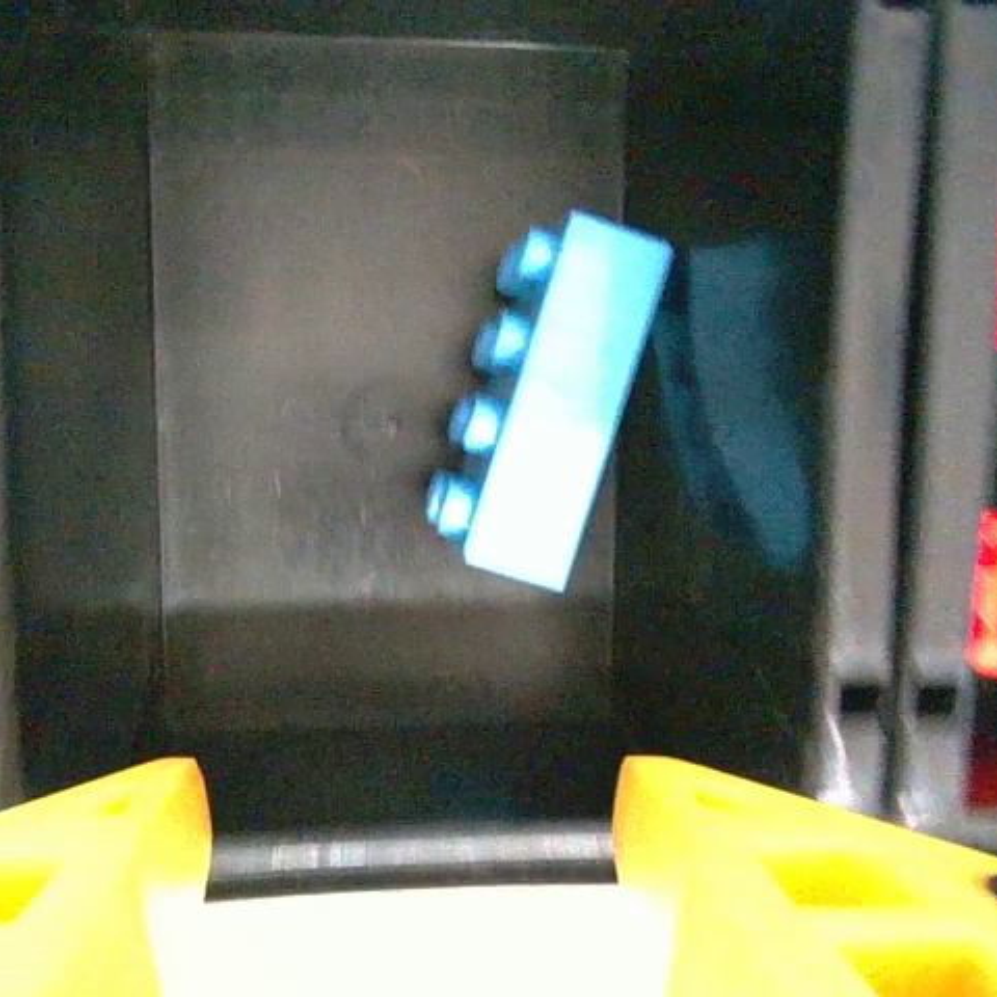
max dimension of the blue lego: 65 millimetres.
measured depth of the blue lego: 144 millimetres.
